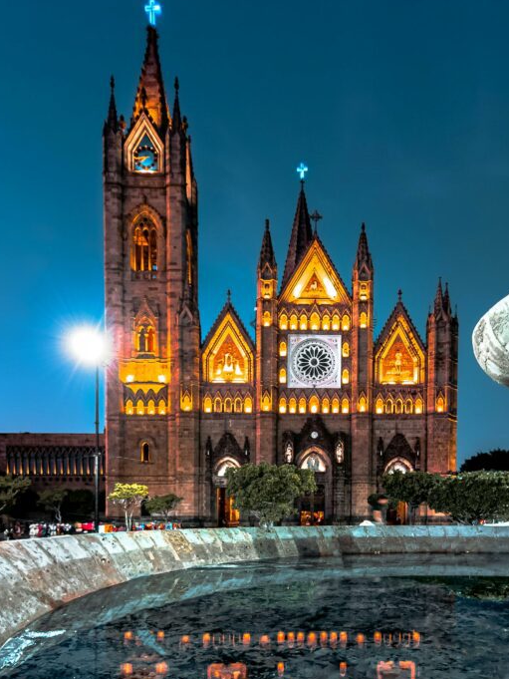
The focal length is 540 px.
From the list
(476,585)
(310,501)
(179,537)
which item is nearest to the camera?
(476,585)

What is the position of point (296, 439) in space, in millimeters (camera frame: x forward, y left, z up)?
(49543, -3969, -9436)

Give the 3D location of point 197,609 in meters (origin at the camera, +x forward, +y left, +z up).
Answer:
(6.36, 0.70, -3.32)

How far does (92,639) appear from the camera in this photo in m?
5.00

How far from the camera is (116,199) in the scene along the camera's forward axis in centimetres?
5667

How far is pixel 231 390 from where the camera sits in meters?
51.4

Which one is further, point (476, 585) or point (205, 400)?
point (205, 400)

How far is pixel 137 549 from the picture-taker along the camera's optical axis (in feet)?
29.9

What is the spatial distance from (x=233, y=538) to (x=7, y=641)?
23.6ft

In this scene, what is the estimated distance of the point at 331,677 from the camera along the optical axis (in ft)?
12.9

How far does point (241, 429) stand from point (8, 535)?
2246cm

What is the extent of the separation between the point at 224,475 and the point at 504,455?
39846 mm

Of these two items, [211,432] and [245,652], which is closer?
[245,652]

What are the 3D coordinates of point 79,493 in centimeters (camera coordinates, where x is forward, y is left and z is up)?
(5010, 1629, -1442)

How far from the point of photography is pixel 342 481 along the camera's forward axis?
48.6 meters

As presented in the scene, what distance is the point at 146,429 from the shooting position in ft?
167

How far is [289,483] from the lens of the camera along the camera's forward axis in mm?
28382

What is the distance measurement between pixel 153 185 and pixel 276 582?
54068 mm

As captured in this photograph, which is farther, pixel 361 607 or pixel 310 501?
pixel 310 501

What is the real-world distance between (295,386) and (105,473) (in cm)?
1978

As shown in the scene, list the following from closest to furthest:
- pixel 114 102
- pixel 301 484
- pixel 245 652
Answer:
pixel 245 652 < pixel 301 484 < pixel 114 102

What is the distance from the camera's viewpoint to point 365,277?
52.1m

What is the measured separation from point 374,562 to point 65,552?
22.7ft
